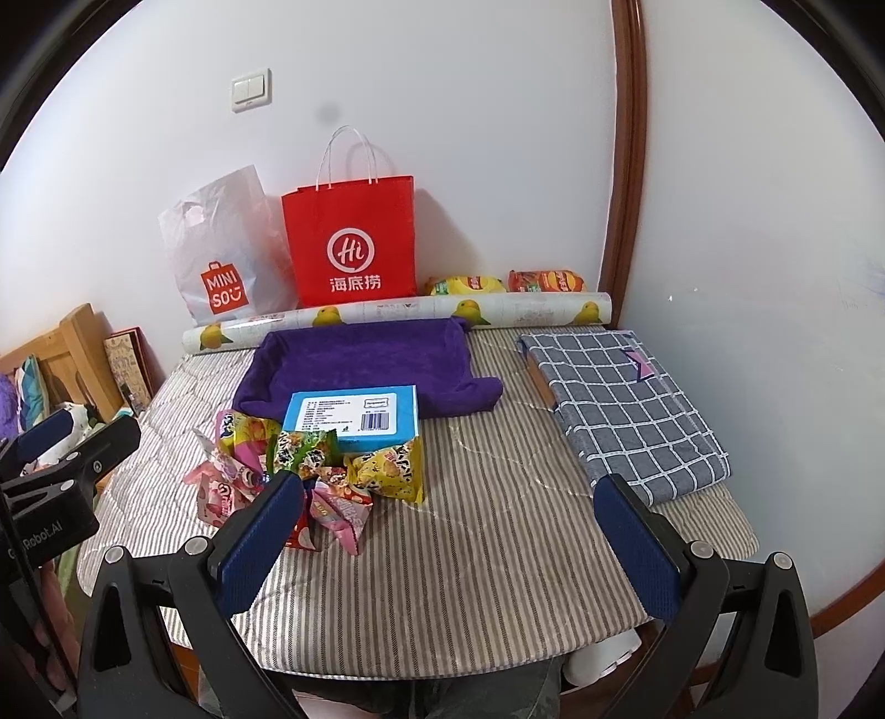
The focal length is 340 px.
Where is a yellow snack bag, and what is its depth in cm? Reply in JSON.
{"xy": [391, 473], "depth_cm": 31.1}
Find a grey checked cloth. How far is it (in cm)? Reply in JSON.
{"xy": [625, 418], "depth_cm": 41.0}
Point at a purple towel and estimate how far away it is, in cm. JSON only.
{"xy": [422, 353], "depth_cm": 56.1}
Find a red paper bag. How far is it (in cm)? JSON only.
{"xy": [352, 233], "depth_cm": 53.1}
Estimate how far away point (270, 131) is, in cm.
47.5
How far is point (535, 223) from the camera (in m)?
0.683
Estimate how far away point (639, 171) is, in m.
0.565
